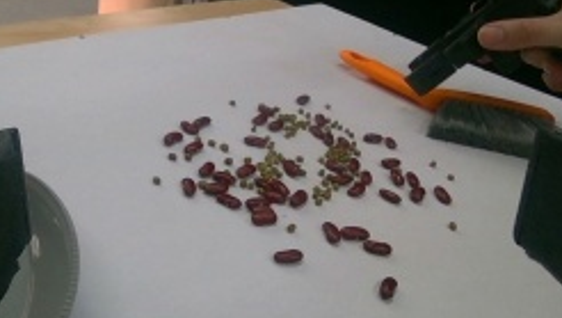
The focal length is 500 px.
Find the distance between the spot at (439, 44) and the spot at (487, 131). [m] 0.086 meters.
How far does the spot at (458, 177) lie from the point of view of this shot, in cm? 38.6 centimeters.
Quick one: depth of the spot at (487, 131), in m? 0.433 meters.
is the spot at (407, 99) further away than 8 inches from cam Yes.
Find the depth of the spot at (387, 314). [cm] 25.1 centimeters.
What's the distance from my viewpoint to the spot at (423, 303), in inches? 10.4 inches.
